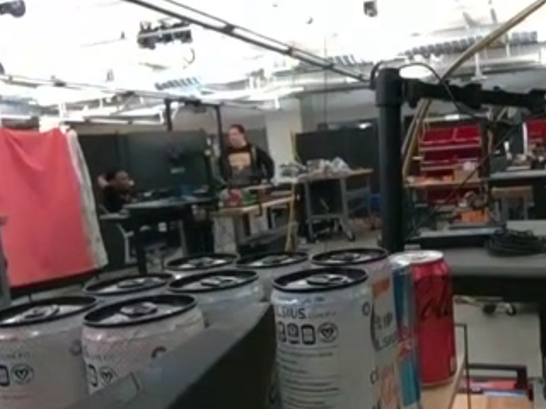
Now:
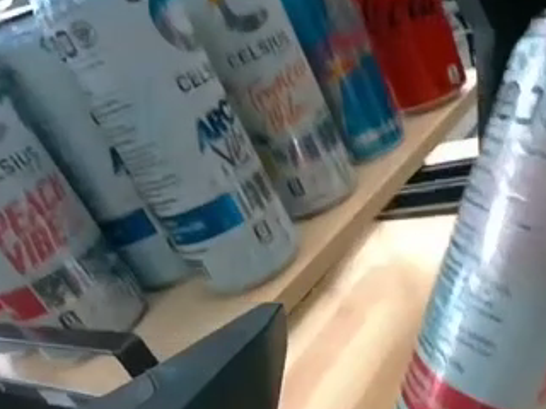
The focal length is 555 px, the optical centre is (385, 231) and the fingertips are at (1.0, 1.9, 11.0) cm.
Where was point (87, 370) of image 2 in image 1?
out of view
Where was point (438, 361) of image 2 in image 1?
out of view
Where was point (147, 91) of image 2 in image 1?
[353, 381]
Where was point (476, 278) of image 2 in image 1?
out of view
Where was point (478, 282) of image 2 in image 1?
out of view
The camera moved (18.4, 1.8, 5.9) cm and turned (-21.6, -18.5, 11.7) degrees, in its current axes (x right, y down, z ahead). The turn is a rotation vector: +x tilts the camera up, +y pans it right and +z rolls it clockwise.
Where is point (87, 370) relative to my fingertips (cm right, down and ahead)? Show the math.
In image 1: out of view, so can't triangulate
Depth by eye ≈ 26.3 cm
Right of the camera ≈ -14.3 cm
Down from the camera ≈ 6.7 cm
Offset = (right, down, depth) − fingertips = (-14.3, 6.7, 26.3) − (1.0, 1.9, 11.0) = (-15.3, 4.8, 15.3) cm
Between the fingers? no
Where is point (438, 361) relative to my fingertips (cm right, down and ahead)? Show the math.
In image 1: out of view, so can't triangulate
Depth by eye ≈ 16.5 cm
Right of the camera = (x − centre x) × depth ÷ focal length = (438 − 385) × 16.5 ÷ 555 = 1.6 cm
Down from the camera = (y − centre y) × depth ÷ focal length = (361 − 231) × 16.5 ÷ 555 = 3.9 cm
Offset = (right, down, depth) − fingertips = (1.6, 3.9, 16.5) − (1.0, 1.9, 11.0) = (0.6, 2.0, 5.5) cm
Between the fingers? no
